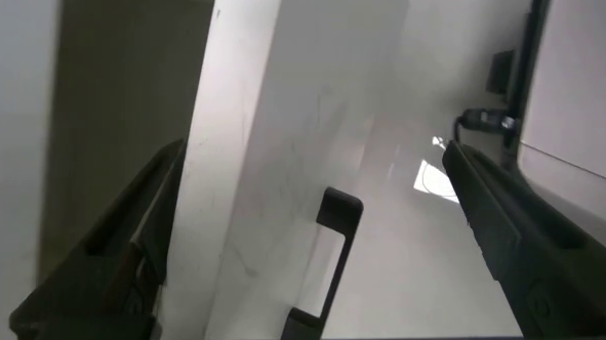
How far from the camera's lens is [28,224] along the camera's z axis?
120 mm

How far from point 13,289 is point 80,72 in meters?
0.08

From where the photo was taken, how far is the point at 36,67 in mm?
109

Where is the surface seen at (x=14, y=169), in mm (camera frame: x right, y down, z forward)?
(-98, 0, 111)

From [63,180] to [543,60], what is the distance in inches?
15.30

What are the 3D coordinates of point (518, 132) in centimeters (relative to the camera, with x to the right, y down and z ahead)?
(21.4, -3.7, 33.6)

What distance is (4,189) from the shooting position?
0.360 feet

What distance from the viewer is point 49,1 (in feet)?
0.35

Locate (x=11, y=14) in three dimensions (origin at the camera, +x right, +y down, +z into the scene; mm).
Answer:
(-88, -47, 99)

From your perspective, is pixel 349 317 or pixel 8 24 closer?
pixel 8 24

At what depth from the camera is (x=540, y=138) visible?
0.33m

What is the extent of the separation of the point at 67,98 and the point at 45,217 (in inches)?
1.83

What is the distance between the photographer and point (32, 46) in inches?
4.18

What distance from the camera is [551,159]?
0.33 metres

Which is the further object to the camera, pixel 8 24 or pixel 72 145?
pixel 72 145

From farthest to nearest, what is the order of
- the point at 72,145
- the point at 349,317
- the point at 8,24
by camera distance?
the point at 349,317 → the point at 72,145 → the point at 8,24

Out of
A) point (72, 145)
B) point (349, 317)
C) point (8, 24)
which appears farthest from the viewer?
point (349, 317)

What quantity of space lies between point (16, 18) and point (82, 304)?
9.2cm

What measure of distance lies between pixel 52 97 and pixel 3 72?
0.055ft

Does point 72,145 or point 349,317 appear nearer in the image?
point 72,145

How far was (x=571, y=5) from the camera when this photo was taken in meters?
0.31

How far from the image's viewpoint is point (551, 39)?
31.5 centimetres
